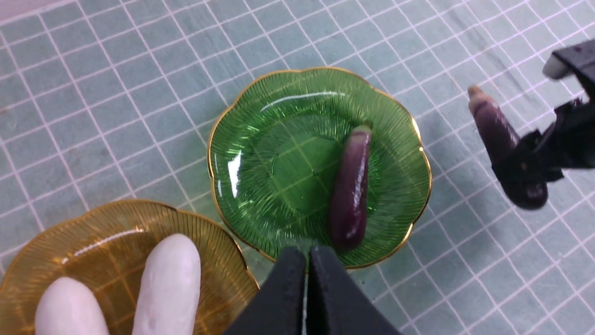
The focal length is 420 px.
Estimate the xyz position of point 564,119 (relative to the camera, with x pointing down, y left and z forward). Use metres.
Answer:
(-0.050, -0.250, 0.399)

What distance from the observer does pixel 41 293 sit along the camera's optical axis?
1.327ft

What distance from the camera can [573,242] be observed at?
0.512m

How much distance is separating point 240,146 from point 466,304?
30.8 centimetres

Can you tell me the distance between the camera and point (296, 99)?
0.504 metres

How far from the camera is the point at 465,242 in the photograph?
0.494 m

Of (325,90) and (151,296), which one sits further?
(325,90)

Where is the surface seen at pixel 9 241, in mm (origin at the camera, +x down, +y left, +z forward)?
(70, 297, 431)

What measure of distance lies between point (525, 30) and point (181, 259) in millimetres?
570

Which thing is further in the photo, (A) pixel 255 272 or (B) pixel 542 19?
(B) pixel 542 19

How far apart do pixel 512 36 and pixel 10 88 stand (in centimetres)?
65.8

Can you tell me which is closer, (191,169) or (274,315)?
(274,315)

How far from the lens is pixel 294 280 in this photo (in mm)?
94

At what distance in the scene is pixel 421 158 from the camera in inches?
19.14

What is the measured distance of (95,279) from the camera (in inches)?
16.84

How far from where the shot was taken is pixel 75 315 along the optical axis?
372 mm

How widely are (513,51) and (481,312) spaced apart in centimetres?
36.6

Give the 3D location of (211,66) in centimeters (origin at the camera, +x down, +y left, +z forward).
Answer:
(-13.4, 11.1, 52.8)

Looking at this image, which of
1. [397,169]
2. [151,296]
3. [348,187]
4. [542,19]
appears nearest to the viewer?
[151,296]

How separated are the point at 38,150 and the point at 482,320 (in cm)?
52.4

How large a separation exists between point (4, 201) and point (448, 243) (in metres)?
0.489

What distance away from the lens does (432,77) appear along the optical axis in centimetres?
56.6

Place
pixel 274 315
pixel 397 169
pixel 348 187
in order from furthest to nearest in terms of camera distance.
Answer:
pixel 397 169
pixel 348 187
pixel 274 315
